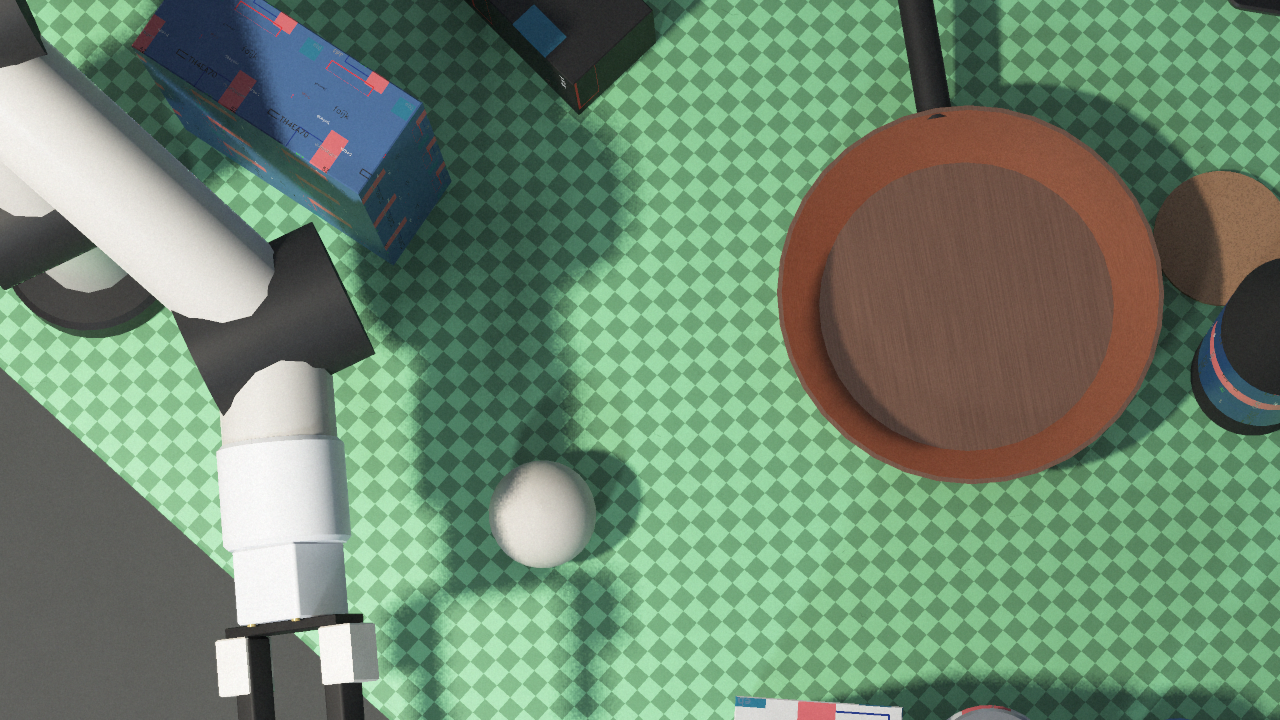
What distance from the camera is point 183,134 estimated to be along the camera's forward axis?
2.296 meters

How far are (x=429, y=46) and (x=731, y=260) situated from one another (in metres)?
0.241

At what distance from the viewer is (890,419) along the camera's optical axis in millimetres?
2244

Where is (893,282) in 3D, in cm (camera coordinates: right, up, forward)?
(16.1, 4.9, 226.0)

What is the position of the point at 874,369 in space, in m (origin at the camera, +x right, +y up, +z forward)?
(0.148, -0.006, 2.250)

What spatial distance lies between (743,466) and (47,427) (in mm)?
1125

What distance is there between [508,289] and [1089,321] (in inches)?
14.52

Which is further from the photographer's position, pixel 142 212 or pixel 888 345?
pixel 888 345

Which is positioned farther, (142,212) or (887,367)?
(887,367)

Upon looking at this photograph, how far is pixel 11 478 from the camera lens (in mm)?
3193

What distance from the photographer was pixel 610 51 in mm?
2220

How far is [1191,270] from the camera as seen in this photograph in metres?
2.255

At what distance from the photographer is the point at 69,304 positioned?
88.29 inches

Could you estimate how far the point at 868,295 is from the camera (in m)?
2.259

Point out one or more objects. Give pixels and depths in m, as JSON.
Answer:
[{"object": "ball", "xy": [542, 514], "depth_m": 2.178}, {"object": "box", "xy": [299, 116], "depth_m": 2.083}]

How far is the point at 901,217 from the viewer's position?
89.26 inches

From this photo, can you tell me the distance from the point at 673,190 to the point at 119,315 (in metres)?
0.360

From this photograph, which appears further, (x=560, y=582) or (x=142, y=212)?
(x=560, y=582)
